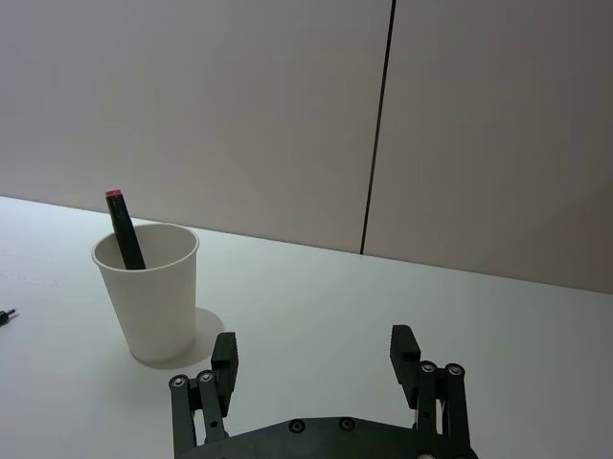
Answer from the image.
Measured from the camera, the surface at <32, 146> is 612 millimeters away.
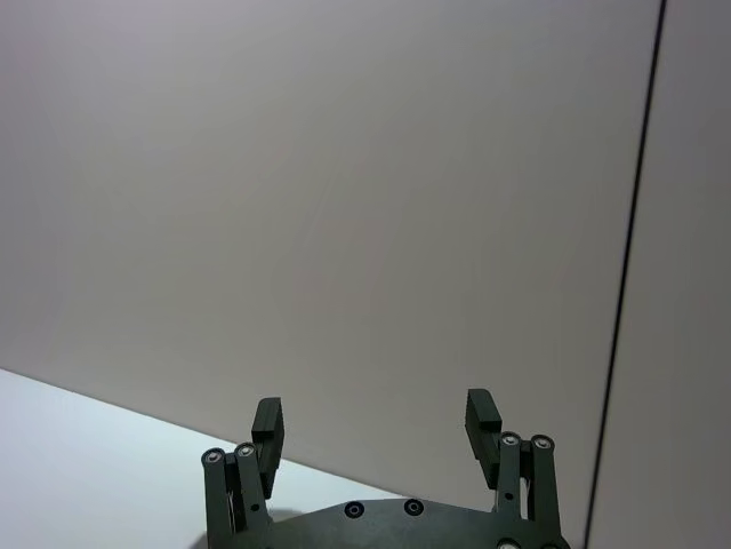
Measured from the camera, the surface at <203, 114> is 499 millimeters away.
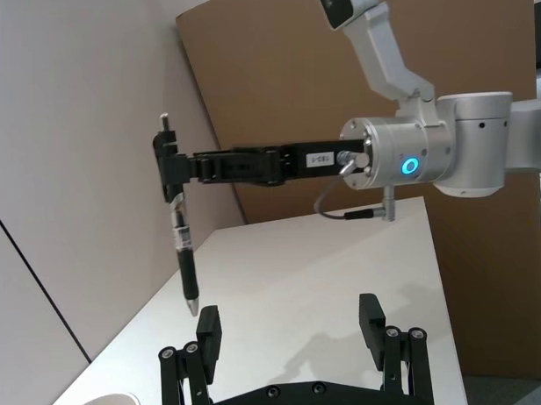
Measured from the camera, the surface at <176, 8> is 822 millimeters away.
